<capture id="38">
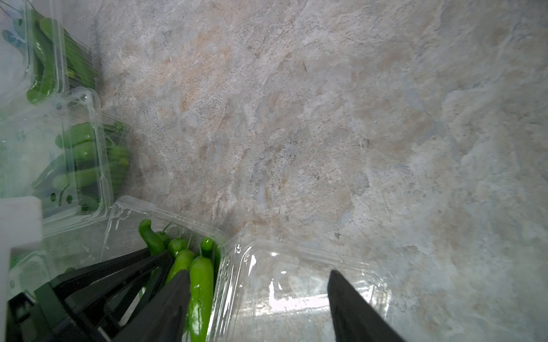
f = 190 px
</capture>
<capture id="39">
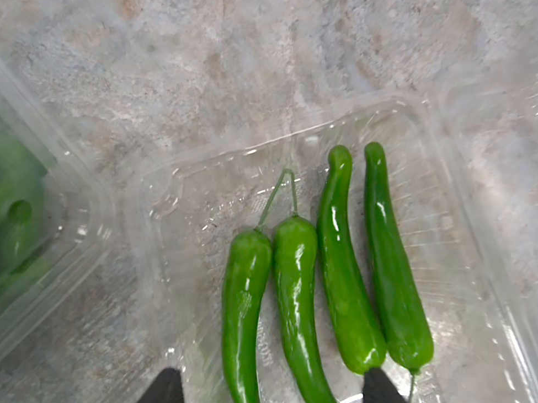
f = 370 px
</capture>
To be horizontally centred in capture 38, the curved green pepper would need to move right.
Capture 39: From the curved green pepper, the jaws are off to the left as seen in the photo.
